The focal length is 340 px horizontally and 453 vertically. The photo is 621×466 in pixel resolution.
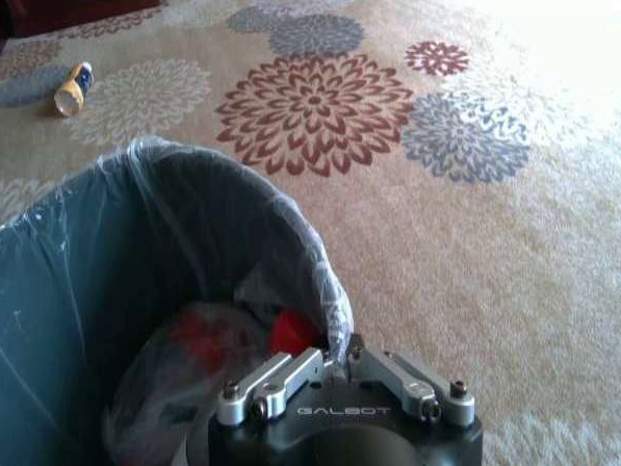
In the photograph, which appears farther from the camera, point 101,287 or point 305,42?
point 305,42

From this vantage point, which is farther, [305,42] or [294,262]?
[305,42]

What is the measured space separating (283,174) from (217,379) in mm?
614

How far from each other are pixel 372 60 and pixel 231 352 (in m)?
1.07

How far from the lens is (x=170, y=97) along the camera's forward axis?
1079mm

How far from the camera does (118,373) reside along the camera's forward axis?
0.807 ft

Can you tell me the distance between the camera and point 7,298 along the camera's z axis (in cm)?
18.8

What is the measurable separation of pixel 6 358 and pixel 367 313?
1.529 ft

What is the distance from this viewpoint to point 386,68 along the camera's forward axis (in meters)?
1.10

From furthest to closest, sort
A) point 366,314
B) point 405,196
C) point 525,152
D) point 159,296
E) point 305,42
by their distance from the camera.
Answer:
point 305,42, point 525,152, point 405,196, point 366,314, point 159,296

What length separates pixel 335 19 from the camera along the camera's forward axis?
1384mm

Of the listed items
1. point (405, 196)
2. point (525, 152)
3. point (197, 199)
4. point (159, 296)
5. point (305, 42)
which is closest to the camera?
point (197, 199)

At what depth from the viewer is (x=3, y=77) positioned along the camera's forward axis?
48.91 inches

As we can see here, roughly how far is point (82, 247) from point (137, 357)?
0.239 feet

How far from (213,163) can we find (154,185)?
4.4cm

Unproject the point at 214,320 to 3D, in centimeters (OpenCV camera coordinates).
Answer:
(-6.7, 4.6, 24.0)

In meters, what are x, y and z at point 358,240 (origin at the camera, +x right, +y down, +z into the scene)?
(0.095, 0.011, 0.670)

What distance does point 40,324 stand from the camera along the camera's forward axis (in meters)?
0.20

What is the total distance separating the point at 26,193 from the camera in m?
0.83

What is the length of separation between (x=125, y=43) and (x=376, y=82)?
3.385 ft

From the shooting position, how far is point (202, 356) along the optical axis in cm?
22.9

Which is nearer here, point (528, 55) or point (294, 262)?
point (294, 262)

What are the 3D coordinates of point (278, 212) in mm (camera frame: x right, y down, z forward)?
(-18, -8, 187)
